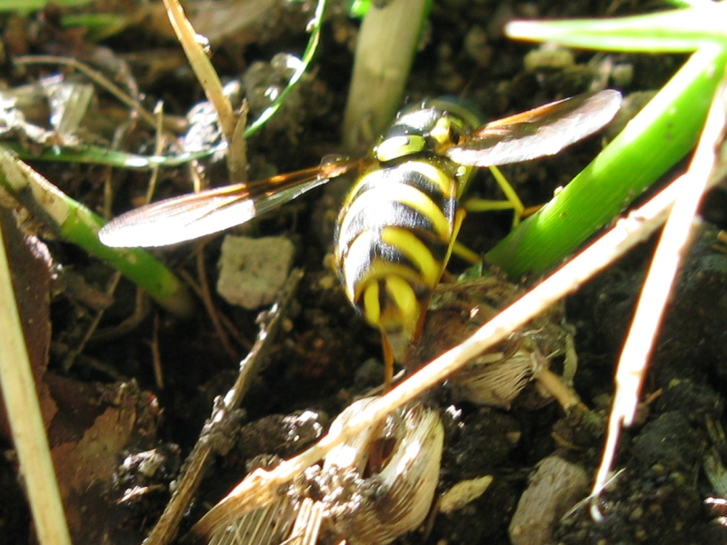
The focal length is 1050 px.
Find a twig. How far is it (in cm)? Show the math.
Location: (461, 353)
Edges: (195, 531), (679, 183)
Span in pixels = √((679 − 195)² + (531 − 183)²) = 596 px
Real span ≈ 2.2 cm
Distance = focal length × real span / span in pixels = 1050 × 2.2 / 596 = 3.9 cm
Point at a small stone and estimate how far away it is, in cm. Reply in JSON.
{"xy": [253, 269], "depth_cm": 5.8}
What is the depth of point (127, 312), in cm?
5.8
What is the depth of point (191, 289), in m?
0.060
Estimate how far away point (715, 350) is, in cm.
4.9
